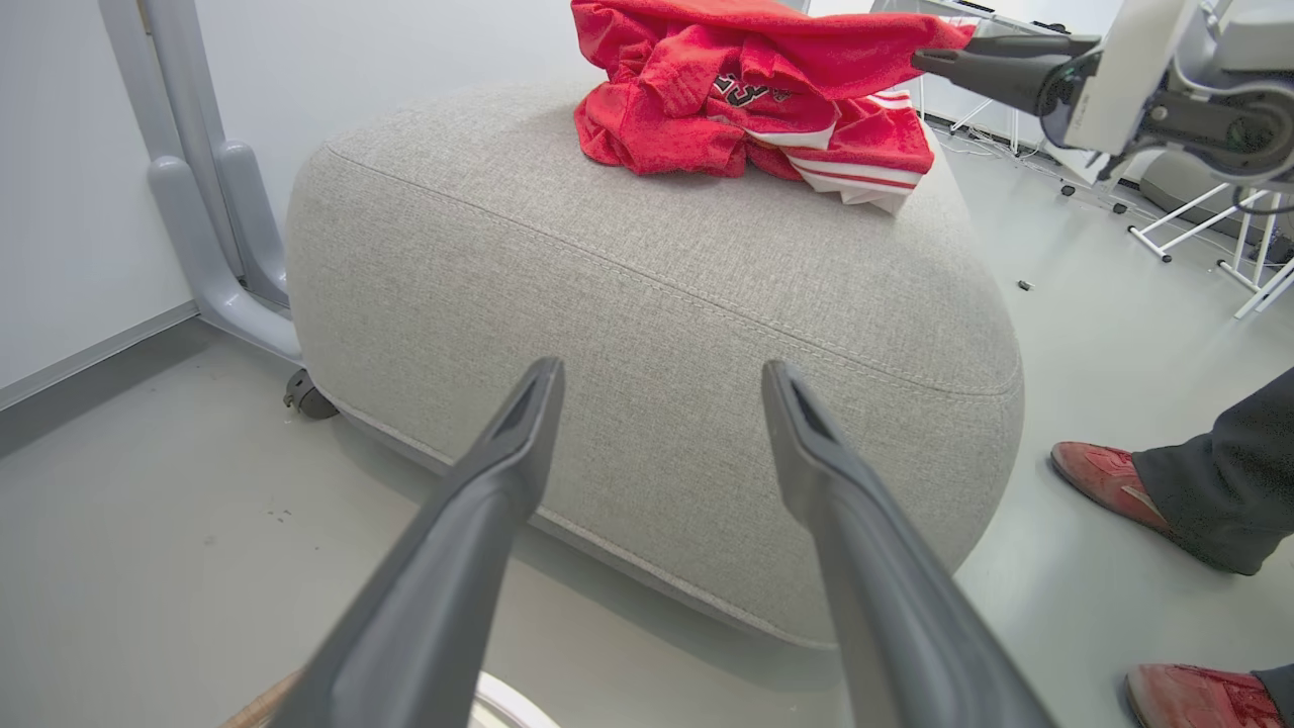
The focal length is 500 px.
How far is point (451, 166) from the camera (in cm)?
32.4
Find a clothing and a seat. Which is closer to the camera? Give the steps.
Clothing: pixel (749, 92), depth ≈ 31.6 cm
Seat: pixel (658, 304), depth ≈ 28.1 cm
Compare the depths: 28.1 < 31.6
Answer: seat
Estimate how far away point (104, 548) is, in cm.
38.7
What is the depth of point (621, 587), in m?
0.461
